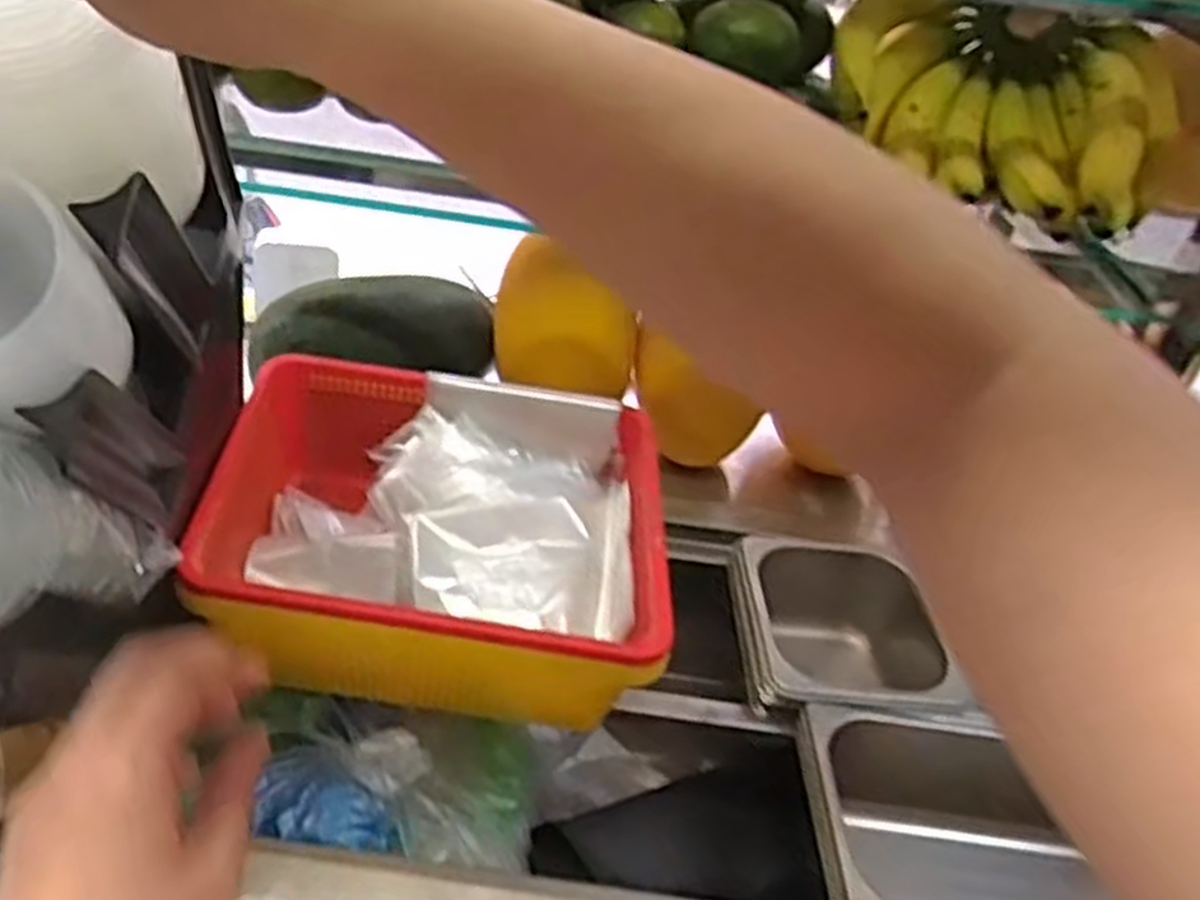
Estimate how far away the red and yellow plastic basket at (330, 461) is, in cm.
79.6
